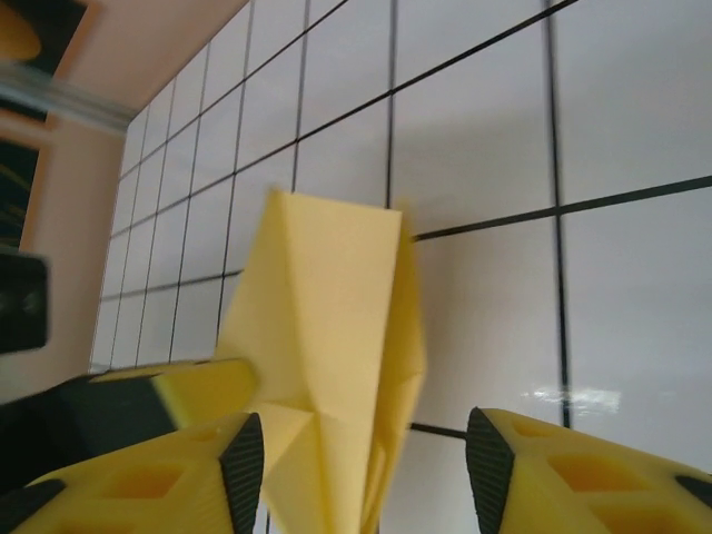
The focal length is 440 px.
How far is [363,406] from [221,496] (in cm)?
11.6

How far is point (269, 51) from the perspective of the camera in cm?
41.1

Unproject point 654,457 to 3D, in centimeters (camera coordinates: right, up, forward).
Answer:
(4.6, -2.9, 6.7)

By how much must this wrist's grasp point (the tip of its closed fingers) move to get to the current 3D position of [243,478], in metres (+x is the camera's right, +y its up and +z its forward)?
(-0.023, -0.004, -0.013)

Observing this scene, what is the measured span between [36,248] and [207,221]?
0.414 meters

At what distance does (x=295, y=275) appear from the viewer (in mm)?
194

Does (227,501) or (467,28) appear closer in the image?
(227,501)

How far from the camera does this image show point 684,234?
0.156 m

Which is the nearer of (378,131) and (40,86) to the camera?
(378,131)

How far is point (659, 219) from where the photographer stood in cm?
16.2

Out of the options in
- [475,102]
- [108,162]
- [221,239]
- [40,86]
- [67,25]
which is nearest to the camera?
[475,102]

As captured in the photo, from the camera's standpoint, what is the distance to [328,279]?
188 mm

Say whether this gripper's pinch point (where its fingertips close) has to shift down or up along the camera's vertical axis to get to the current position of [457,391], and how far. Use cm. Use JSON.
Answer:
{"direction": "down", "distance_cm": 2.3}

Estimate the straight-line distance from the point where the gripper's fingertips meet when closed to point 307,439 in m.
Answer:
0.103

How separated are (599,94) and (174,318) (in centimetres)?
42.9

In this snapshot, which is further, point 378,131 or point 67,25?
point 67,25

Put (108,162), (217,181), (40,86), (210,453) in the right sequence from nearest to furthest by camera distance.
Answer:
(210,453) < (217,181) < (40,86) < (108,162)

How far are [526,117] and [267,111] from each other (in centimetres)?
25.5

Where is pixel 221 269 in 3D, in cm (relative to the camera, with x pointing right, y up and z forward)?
(-12.4, 0.2, 40.7)

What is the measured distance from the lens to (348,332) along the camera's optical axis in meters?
0.186

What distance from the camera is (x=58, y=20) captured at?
557 millimetres

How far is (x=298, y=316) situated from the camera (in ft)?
0.631

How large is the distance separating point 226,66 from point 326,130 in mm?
232

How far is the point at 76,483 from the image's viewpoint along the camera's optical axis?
2.49 inches

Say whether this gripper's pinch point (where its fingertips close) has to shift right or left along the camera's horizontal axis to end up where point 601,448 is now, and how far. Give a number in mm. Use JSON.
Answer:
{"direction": "right", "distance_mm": 37}

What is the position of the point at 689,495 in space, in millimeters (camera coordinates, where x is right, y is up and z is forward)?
(44, -30, 58)

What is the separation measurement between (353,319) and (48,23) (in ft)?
2.123
